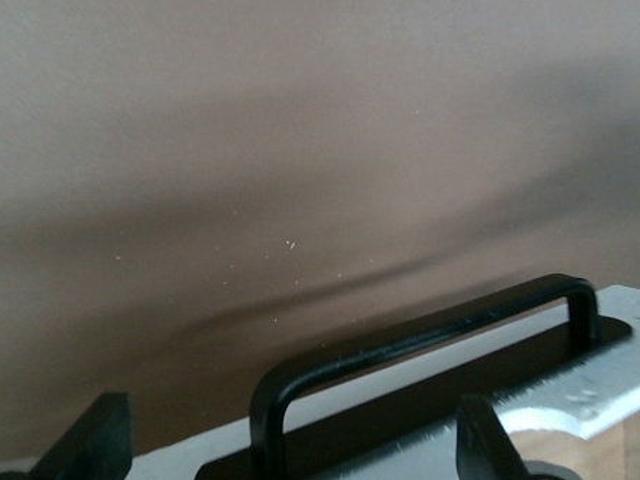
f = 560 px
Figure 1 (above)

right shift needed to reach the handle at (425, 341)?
yes
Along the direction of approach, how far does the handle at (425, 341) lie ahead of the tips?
The handle at (425, 341) is 0.077 meters ahead.
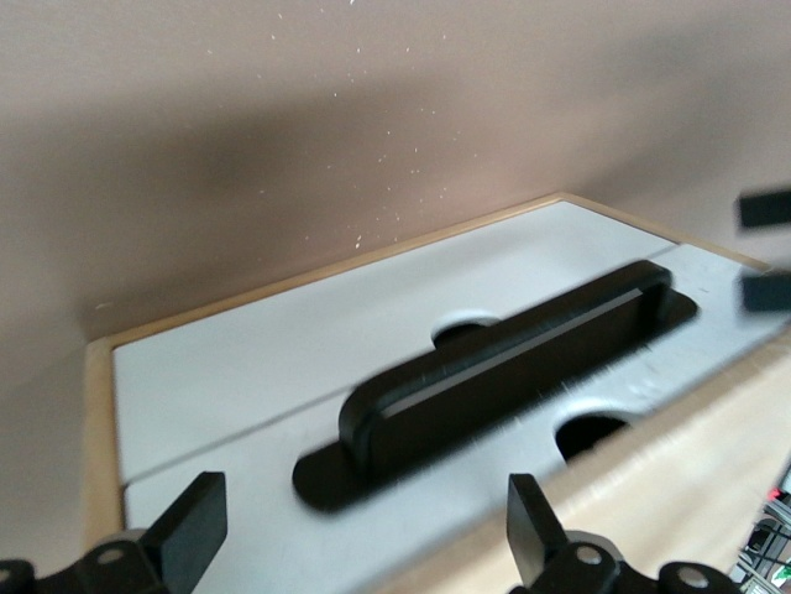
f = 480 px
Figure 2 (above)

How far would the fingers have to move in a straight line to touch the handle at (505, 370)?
Roughly 0.078 meters.
